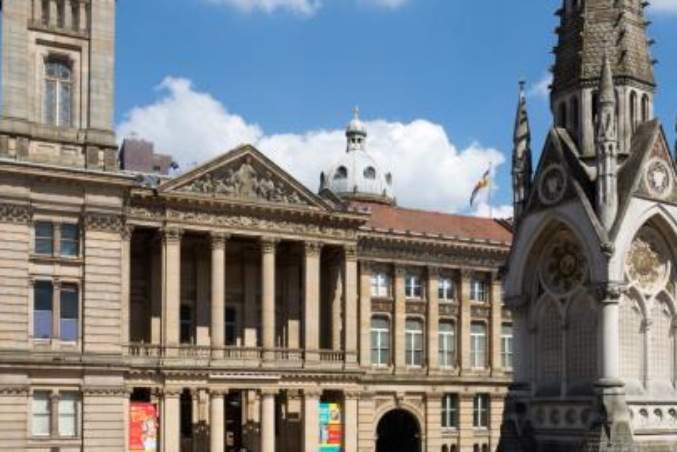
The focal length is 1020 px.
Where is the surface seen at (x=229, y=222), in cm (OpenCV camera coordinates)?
(-605, -19, 5700)

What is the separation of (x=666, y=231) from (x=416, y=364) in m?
45.3

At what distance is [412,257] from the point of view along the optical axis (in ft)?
214

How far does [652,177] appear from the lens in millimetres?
21019

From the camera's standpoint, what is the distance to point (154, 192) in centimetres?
5459

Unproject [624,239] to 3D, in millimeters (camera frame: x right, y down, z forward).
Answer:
(5816, 272, 20412)

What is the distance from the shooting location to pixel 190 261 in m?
59.3

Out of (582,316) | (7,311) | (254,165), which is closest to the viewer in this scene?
(582,316)

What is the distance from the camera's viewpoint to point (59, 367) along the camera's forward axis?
48.6 metres

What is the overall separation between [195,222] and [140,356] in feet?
25.4

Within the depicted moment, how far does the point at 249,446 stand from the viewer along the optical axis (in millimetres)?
60135

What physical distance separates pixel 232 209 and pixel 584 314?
37.7 m

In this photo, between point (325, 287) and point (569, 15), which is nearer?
point (569, 15)

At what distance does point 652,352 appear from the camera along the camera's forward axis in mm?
21198

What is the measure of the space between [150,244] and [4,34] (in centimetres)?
1460

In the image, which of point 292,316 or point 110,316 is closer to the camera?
point 110,316

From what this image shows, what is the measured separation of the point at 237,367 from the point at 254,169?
11.1 meters

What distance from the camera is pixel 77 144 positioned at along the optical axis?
1975 inches

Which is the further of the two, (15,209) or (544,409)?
(15,209)

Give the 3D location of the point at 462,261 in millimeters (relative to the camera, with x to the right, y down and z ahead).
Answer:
(8223, 2309, 66781)

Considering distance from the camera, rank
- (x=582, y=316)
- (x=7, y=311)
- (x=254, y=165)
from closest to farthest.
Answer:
(x=582, y=316), (x=7, y=311), (x=254, y=165)

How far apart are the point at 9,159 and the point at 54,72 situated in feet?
16.6

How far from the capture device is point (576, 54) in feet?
73.0
